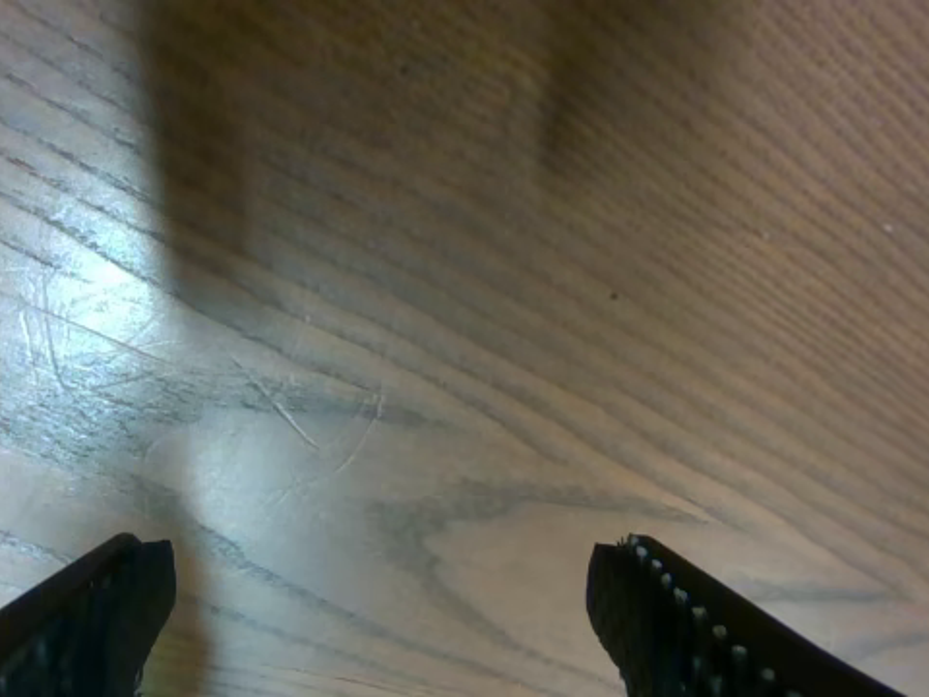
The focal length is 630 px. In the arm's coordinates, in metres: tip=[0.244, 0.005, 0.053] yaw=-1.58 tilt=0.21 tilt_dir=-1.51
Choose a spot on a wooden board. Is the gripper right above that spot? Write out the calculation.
Wooden board: pixel (378, 293)
Where the gripper would land: (326, 375)
Error right in the picture ≈ 0.013 m
Error up in the picture ≈ 0.020 m
Picture right, in the arm's axes = (cos(yaw), sin(yaw)) = (cos(-1.58), sin(-1.58)) = (-0.009, -1.000)
Picture up, in the arm's axes = (-sin(yaw), cos(yaw)) = (1.000, -0.009)
Move = error right * picture right + error up * picture up = 0.013 * (-0.009, -1.000) + 0.020 * (1.000, -0.009) = (0.020, -0.013) m
New position = tip + move = (0.244, 0.005) + (0.020, -0.013) = (0.264, -0.008) m
Length of the move = sqrt(0.020^2 + (-0.013)^2) = 0.024 m
Lined up (within 0.02 m)? 0.024 >= 0.02, so no
